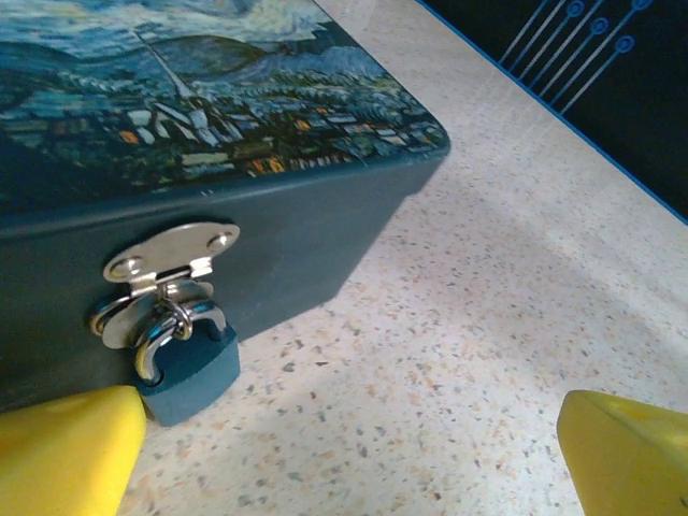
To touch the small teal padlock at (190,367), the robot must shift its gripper 3.7 cm left, 0.7 cm up and 0.6 cm forward.
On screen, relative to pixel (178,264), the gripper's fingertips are lower.
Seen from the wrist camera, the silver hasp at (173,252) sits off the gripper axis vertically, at 4.2 cm up.
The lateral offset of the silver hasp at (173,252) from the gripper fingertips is 3.0 cm left.
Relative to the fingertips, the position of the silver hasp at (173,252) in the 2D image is higher.
